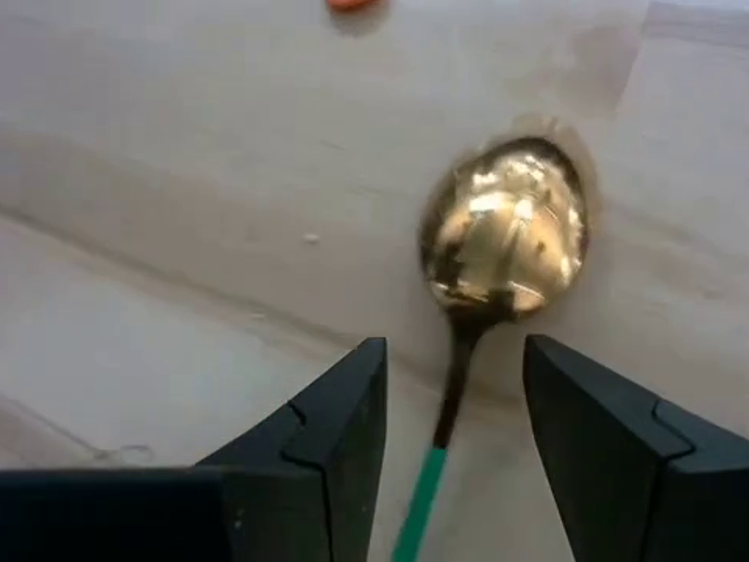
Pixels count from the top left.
* **measured fingertip distance to the spoon at (507, 224) (cm):** 3.6
